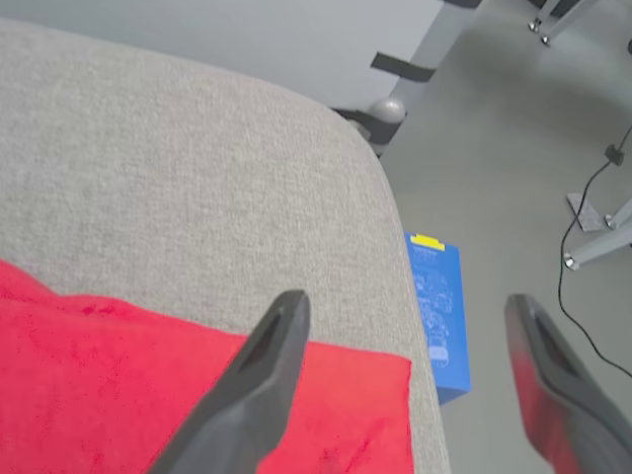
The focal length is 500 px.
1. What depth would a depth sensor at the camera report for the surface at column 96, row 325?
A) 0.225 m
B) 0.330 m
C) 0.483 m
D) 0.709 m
A
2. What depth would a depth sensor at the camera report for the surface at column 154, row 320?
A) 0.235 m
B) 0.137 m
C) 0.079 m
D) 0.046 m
A
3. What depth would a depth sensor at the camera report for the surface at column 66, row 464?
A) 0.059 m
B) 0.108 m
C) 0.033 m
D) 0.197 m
D
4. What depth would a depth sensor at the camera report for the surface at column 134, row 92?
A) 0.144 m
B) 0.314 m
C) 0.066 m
B
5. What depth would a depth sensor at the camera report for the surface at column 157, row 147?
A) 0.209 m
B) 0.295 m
B
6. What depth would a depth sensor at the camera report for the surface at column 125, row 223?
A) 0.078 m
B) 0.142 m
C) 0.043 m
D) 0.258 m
D
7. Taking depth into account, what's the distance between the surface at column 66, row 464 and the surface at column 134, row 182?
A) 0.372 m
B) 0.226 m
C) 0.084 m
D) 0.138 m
D
